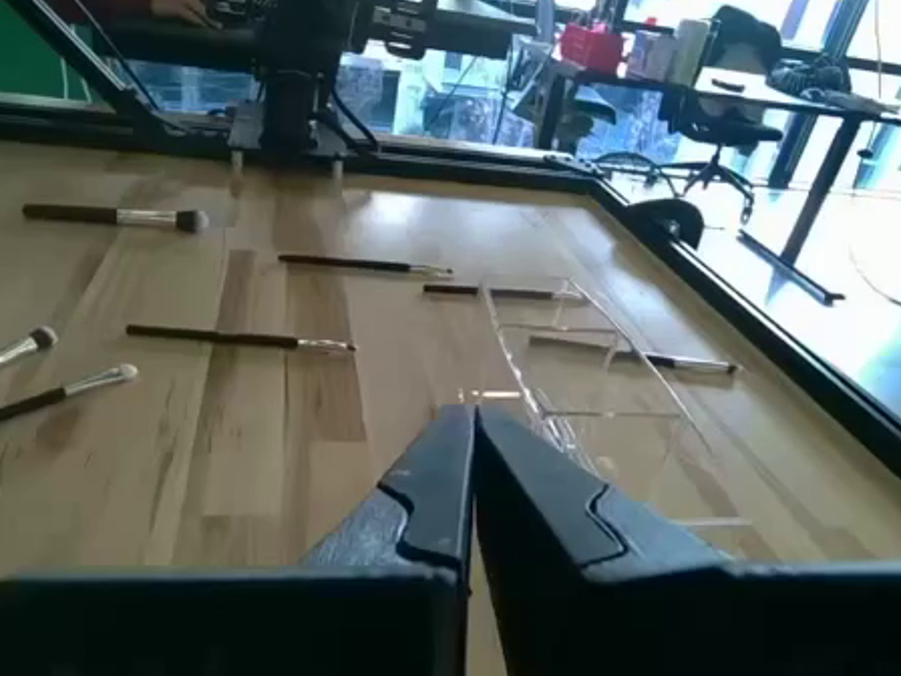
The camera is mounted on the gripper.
Operator: Is the makeup brush near (41,339) on the gripper's right or left side?
Robot: Left
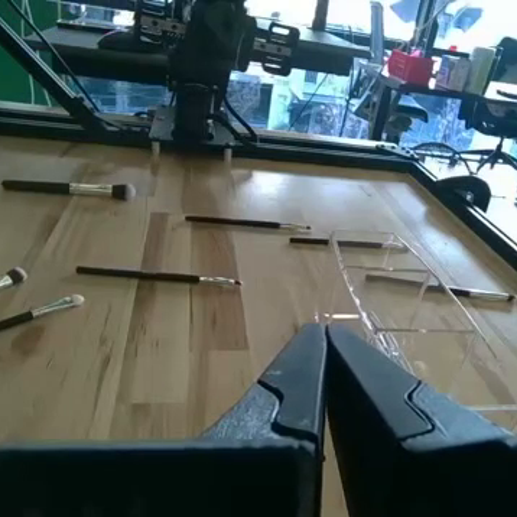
Operator: Is the makeup brush near (15,276) on the gripper's right or left side?
Robot: Left
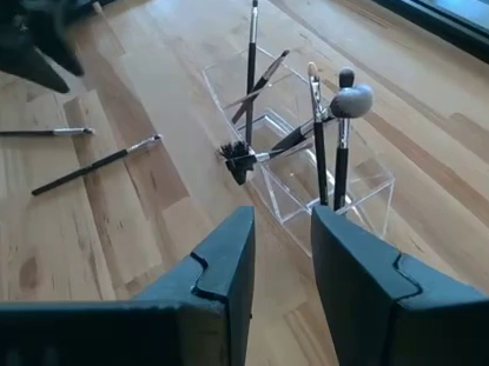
Operator: Is the thin makeup brush near (314,79) on the gripper's right or left side?
Robot: Right
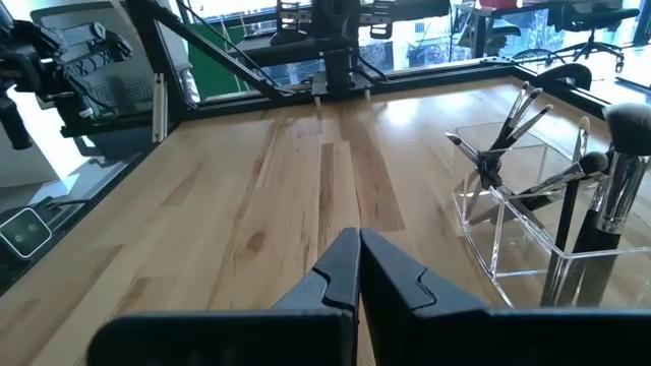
Operator: Is the makeup brush near (627,116) on the gripper's right or left side?
Robot: Right
